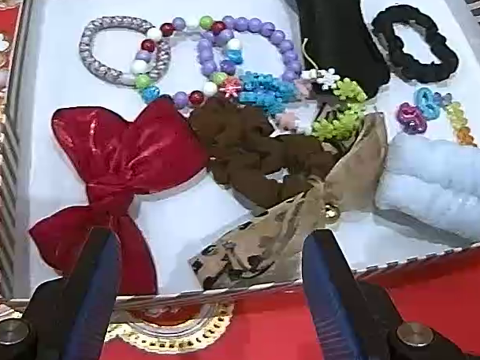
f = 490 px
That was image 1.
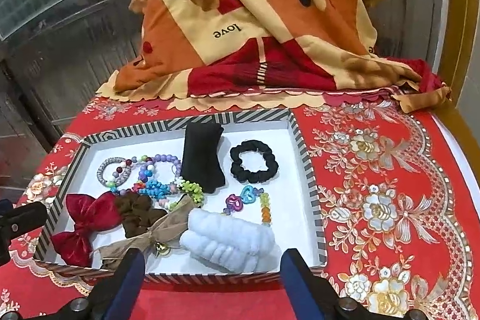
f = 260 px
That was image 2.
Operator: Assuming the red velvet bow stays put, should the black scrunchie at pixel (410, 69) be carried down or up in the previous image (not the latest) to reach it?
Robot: down
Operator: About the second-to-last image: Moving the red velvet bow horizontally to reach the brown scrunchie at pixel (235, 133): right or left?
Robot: right
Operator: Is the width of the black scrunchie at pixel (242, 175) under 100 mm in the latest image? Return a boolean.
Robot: true
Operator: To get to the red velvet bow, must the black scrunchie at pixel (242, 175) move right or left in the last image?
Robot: left
